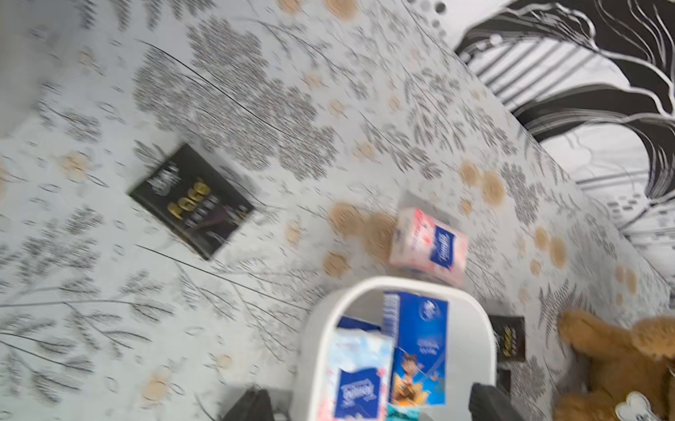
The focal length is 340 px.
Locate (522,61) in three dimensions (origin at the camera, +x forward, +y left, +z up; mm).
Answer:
(387, -222, 166)

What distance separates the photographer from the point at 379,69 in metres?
0.34

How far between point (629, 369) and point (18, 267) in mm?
560

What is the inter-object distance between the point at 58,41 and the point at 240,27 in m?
0.12

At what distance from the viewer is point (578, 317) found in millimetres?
418

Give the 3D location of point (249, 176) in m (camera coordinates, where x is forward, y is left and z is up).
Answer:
(0.272, 0.067, 0.025)

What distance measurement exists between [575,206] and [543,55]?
0.768 ft

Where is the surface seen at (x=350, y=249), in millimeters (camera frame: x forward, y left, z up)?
(304, -13, -33)

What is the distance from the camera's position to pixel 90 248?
0.22 meters

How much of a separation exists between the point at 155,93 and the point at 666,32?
458mm

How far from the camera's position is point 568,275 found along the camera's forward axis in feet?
1.49

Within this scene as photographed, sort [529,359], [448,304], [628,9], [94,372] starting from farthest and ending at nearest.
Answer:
1. [529,359]
2. [628,9]
3. [448,304]
4. [94,372]

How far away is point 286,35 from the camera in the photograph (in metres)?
0.30

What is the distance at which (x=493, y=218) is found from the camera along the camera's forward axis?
0.40 metres

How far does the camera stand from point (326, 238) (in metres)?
0.30

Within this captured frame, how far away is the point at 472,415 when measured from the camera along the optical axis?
91 mm

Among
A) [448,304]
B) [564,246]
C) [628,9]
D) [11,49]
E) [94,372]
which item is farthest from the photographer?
[564,246]

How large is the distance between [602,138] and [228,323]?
0.49 meters

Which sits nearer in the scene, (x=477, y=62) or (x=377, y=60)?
(x=377, y=60)

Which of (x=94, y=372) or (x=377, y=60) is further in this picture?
(x=377, y=60)

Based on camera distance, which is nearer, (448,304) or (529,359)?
(448,304)

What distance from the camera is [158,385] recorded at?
0.755ft

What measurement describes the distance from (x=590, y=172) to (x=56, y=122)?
60.7 cm
